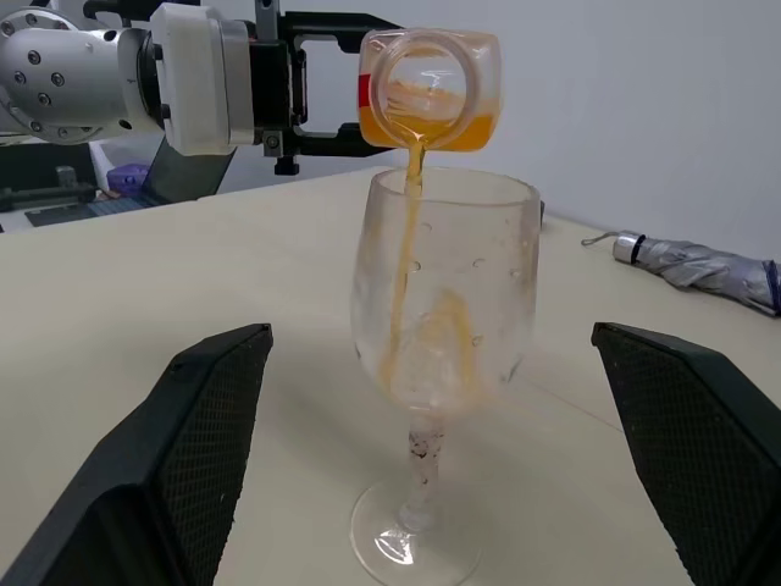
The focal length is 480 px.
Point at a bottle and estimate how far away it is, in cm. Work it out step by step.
Pixel: (430, 82)
Endpoints: (359, 86), (500, 92)
Span in the image = sqrt((500 - 359)^2 + (92 - 86)^2) = 141 px
Real span ≈ 5.1 cm
Distance from the camera = focal length * real span / span in the image = 480 * 5.1 / 141 = 17.4 cm
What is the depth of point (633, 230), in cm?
61.1
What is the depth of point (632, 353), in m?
0.088
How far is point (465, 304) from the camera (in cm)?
16.5
